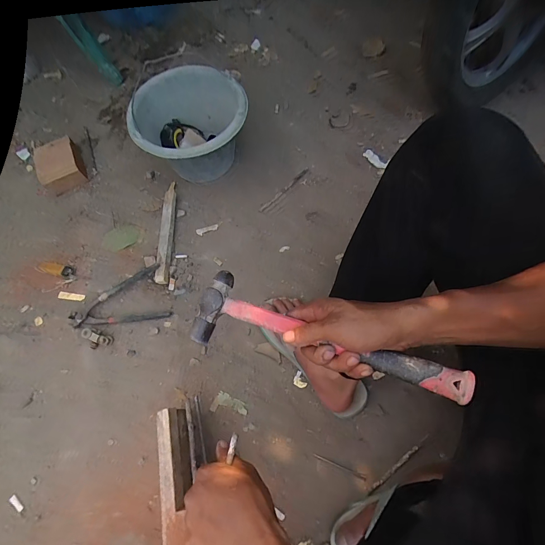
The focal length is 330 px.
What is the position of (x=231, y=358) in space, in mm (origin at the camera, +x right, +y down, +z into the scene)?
(-84, 177, 673)

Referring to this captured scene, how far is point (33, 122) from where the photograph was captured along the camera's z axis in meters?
0.881

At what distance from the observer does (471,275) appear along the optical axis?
0.471m

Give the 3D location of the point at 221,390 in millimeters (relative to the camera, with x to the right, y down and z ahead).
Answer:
(-101, 233, 650)

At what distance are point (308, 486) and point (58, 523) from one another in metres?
0.445

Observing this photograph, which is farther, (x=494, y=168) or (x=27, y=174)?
(x=27, y=174)

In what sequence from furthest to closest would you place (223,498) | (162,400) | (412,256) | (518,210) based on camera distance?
(162,400)
(412,256)
(518,210)
(223,498)

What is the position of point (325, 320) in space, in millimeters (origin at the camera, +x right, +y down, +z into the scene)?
(55, 49, 338)

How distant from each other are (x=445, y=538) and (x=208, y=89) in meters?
0.839

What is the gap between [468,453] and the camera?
0.351m

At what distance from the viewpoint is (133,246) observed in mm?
763

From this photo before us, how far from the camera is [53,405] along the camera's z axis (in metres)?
0.644

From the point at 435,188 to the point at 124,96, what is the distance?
2.823 feet

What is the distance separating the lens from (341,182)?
0.813m

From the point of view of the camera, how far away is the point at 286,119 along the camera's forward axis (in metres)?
0.857

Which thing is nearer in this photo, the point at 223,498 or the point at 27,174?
the point at 223,498

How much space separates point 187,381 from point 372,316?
1.523 ft

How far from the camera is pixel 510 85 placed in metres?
0.904

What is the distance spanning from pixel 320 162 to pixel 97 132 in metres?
0.590

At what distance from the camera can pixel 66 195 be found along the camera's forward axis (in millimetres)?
808

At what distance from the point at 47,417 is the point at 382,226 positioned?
2.323ft

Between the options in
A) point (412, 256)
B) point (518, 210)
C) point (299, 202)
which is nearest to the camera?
point (518, 210)

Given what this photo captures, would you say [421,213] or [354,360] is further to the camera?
[421,213]
